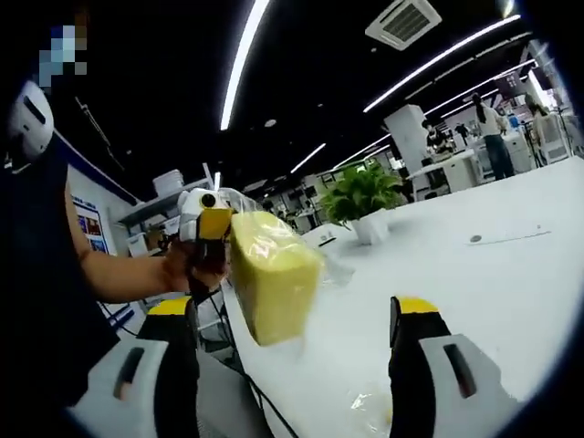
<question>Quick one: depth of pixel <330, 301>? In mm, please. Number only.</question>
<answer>474</answer>
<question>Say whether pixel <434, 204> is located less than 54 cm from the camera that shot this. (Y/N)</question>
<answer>N</answer>
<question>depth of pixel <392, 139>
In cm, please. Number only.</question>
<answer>494.4</answer>
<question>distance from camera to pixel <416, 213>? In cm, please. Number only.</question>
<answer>81.3</answer>
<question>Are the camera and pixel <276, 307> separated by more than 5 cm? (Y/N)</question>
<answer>Y</answer>
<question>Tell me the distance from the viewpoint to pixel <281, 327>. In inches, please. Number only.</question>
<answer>4.4</answer>
